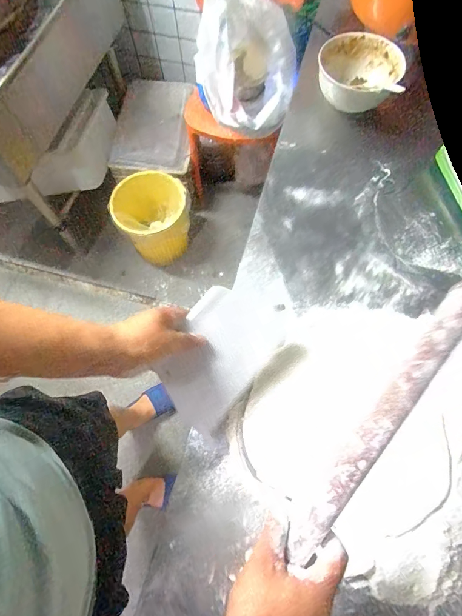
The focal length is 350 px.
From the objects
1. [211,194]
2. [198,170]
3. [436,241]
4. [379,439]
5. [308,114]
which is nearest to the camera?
[379,439]

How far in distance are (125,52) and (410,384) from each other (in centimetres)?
160.9

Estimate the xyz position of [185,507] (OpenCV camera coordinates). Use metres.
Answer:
(-0.062, 0.271, 0.477)

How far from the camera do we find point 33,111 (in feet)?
3.222

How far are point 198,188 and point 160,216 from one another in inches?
9.34

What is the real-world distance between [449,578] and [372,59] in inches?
34.63

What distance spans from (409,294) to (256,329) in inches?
10.22

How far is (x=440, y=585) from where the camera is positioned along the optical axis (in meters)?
0.432

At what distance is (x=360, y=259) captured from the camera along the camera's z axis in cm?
59.8

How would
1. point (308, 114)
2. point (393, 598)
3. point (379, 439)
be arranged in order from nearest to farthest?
point (379, 439) < point (393, 598) < point (308, 114)

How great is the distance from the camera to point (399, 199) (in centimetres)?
64.3

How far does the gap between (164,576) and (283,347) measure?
34.2 centimetres

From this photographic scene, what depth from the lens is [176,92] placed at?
4.799 ft

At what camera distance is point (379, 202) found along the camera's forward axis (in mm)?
638

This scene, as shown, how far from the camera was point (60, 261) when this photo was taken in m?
1.563

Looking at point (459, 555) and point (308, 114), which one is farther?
point (308, 114)

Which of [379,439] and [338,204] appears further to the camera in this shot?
[338,204]

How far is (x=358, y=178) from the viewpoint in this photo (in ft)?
2.155

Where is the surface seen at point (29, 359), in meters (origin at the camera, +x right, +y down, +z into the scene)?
(-0.197, 0.050, 0.343)

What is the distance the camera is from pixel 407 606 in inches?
17.01

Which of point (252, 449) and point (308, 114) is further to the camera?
point (308, 114)

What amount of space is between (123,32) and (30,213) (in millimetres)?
798

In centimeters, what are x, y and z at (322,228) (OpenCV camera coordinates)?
(16.2, -14.0, 62.0)
